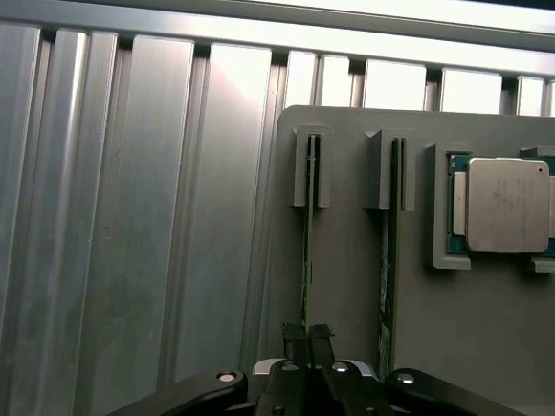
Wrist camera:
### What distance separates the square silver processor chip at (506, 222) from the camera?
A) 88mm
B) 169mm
B

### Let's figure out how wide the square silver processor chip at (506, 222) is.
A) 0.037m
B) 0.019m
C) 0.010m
A

